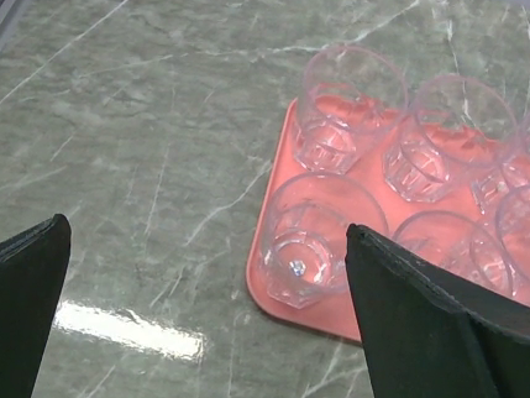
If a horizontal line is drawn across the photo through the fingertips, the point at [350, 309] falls below it.
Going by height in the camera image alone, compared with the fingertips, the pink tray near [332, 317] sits lower.
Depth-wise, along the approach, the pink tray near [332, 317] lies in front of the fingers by 0.075 m.
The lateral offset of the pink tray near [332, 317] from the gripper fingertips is 0.089 m to the right.
